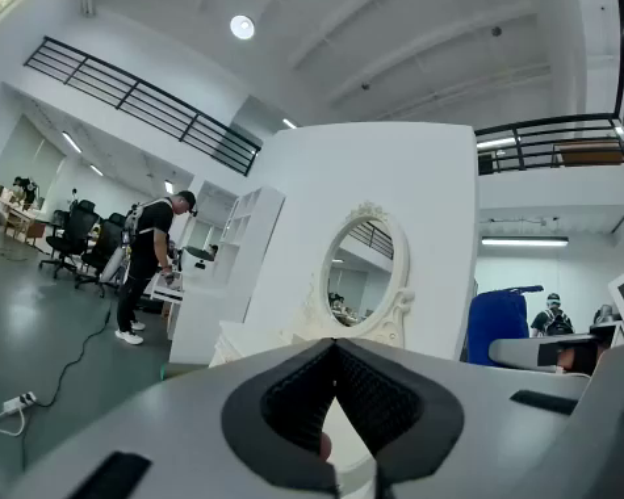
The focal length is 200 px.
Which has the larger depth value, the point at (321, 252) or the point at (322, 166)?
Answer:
The point at (322, 166), by depth.
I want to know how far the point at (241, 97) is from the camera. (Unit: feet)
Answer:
13.0 ft, roughly.
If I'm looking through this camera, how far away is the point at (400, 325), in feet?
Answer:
I'd estimate 2.2 ft.
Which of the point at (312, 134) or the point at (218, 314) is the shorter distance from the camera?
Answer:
The point at (218, 314), it seems.
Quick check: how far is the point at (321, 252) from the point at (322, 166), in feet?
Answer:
My estimate is 2.8 ft.
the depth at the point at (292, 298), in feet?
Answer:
Looks like 4.2 ft.
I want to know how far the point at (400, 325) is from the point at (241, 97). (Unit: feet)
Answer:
It's about 18.1 ft.
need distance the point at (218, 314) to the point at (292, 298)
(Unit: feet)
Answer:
I get 2.6 ft.
